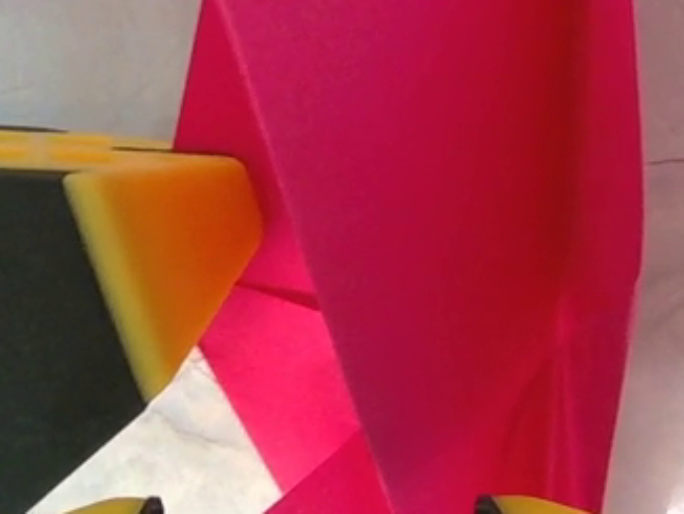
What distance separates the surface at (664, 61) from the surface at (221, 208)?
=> In the real scene, the surface at (664, 61) and the surface at (221, 208) are separated by 0.069 metres, point to point.
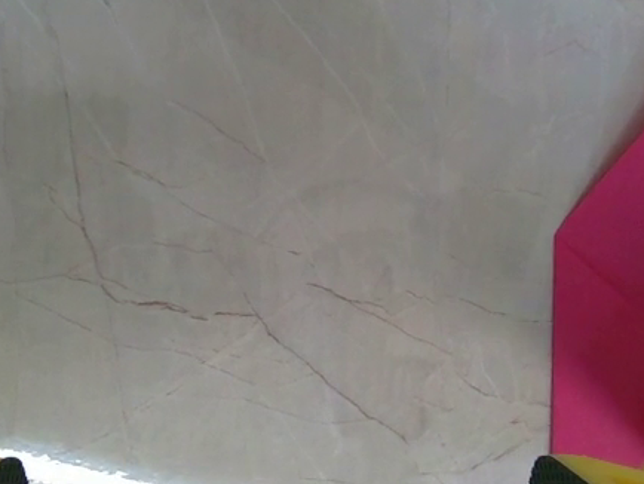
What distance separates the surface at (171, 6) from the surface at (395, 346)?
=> In the real scene, the surface at (171, 6) and the surface at (395, 346) are separated by 0.099 metres, point to point.
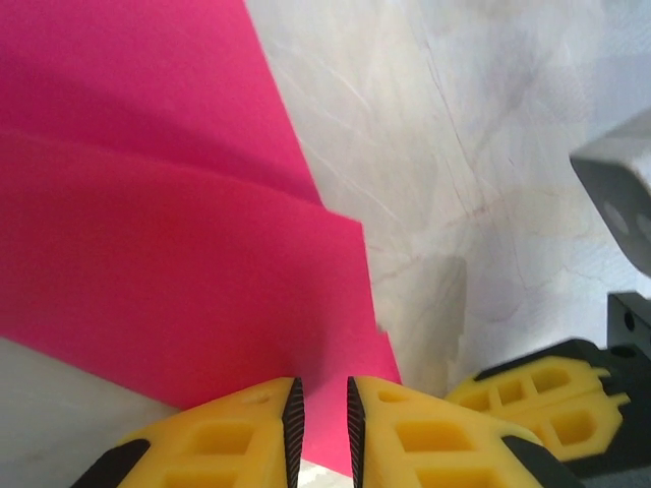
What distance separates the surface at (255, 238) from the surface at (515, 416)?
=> In the real scene, the surface at (255, 238) and the surface at (515, 416) are separated by 0.090 metres, point to point.
